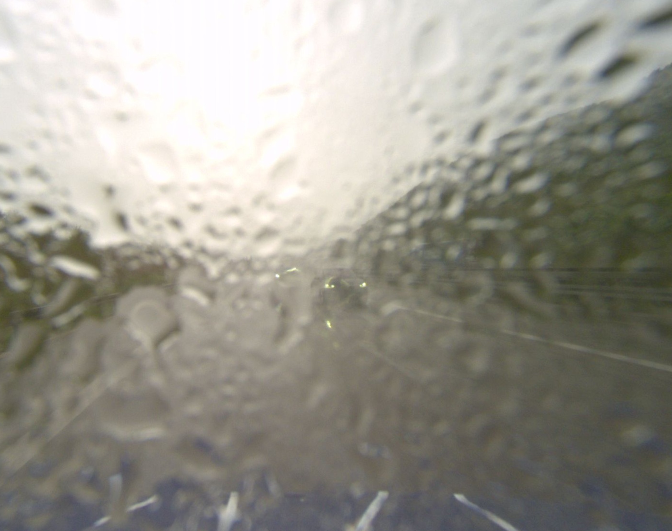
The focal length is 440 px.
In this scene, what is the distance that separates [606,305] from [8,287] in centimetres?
2159

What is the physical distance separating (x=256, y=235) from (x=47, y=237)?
1223 inches

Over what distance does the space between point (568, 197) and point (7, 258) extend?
8145cm

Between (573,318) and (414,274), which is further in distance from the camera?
(414,274)

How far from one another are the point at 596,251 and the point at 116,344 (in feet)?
164

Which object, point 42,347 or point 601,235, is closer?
point 42,347

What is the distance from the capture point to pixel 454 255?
5140cm

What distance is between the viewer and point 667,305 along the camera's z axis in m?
13.7

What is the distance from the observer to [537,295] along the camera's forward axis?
60.1 ft

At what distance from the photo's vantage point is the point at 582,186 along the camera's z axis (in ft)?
272

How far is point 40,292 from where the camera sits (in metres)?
17.7

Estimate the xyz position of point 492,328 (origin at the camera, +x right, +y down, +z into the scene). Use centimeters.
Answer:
(357, 155, 1192)

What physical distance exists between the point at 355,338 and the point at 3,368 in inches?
286

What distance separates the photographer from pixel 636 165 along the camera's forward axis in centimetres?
7526

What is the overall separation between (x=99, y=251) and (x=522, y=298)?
3423 centimetres

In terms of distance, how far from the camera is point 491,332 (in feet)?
37.5

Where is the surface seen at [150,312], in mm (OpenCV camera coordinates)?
(-7564, 1889, 16208)

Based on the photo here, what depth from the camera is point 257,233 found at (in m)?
2.95

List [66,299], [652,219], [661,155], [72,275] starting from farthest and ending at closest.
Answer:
[661,155] → [652,219] → [72,275] → [66,299]

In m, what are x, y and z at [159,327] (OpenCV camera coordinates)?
(-5.30, 1.83, 12.02)

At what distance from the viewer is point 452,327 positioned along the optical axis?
1222 cm

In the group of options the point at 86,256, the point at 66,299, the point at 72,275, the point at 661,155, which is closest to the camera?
the point at 66,299

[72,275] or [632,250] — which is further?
[632,250]
